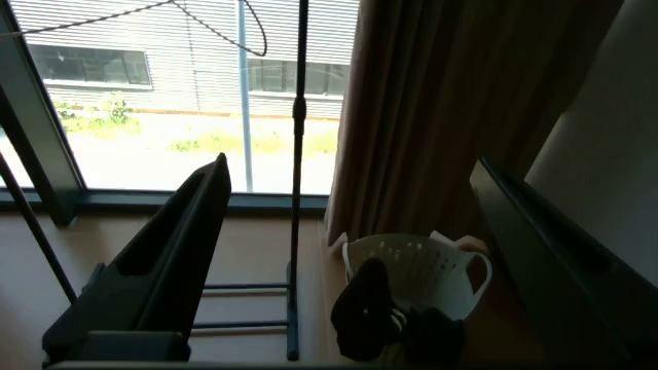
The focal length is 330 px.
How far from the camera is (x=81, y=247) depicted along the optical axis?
1.47 metres

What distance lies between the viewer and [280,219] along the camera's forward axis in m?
1.72

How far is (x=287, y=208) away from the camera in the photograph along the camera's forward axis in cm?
170.6

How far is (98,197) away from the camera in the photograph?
1649mm

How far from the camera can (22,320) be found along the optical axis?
120.3 centimetres

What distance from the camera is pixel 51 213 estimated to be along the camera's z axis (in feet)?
5.00

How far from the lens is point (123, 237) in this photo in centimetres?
152.5

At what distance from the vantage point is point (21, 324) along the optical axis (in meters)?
1.19

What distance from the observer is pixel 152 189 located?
1.72m
